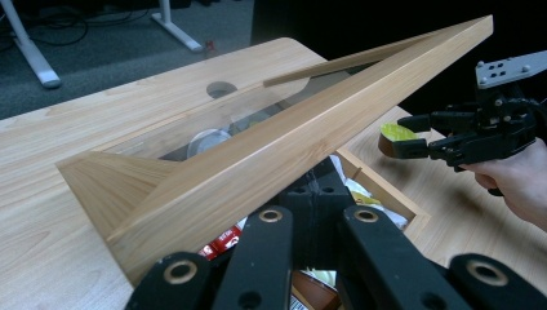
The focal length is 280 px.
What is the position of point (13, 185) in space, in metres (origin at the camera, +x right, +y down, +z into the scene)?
(-0.265, 0.031, 0.283)

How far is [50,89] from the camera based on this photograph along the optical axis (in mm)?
1311

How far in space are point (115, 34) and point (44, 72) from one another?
560 mm

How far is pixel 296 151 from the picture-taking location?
0.274 ft

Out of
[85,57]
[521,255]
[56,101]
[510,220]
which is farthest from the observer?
[85,57]

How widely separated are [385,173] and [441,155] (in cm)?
9.2

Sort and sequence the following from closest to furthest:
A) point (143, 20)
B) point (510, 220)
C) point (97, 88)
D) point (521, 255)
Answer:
point (521, 255) < point (510, 220) < point (97, 88) < point (143, 20)

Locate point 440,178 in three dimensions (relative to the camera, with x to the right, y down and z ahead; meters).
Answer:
(0.245, 0.035, 0.409)

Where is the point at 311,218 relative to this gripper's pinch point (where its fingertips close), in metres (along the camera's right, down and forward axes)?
(0.001, 0.011, -0.032)

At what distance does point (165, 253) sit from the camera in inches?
2.51

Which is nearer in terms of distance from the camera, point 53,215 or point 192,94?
point 53,215

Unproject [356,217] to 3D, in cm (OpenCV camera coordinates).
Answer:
(2.1, 1.6, 7.2)

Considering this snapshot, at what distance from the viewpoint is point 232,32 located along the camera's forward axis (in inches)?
80.02

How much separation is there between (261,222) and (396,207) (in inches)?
9.32

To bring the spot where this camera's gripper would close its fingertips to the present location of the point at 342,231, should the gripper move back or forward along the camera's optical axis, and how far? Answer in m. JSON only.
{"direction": "back", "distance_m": 0.041}

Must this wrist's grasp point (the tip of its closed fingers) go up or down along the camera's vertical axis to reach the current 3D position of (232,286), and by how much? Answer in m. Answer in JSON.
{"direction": "down", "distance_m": 0.016}

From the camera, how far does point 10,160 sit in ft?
0.986

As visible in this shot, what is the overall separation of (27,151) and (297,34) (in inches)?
42.71

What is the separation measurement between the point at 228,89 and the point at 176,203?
1.341ft

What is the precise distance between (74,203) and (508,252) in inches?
19.88

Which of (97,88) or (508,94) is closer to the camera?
(508,94)

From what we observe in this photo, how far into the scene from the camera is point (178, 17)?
6.720ft

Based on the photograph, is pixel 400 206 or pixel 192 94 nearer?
pixel 400 206

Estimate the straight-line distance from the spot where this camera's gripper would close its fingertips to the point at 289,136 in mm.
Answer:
35

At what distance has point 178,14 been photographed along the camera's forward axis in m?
2.069

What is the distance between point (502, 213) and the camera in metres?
0.387

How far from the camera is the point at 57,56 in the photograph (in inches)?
58.28
